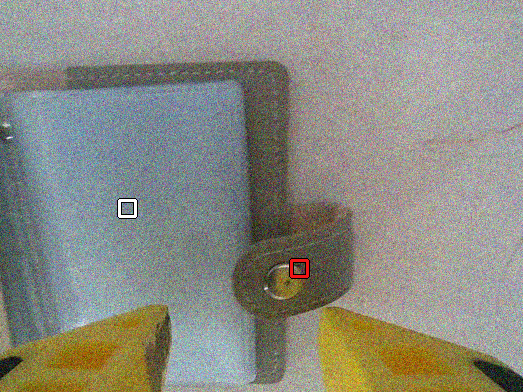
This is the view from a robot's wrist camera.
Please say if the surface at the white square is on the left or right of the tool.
left
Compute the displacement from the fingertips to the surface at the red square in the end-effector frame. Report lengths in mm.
14 millimeters to the right, then 16 millimeters up, then 4 millimeters forward
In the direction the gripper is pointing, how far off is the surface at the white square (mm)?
approximately 24 millimeters
